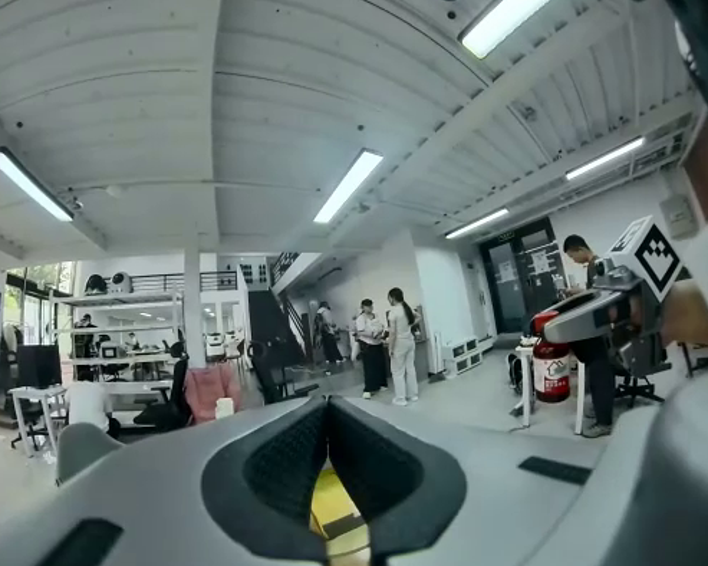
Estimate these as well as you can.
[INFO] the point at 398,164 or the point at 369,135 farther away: the point at 398,164
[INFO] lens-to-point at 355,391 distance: 12 feet
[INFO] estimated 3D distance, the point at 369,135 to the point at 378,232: 8 feet
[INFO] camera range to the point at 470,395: 9 feet
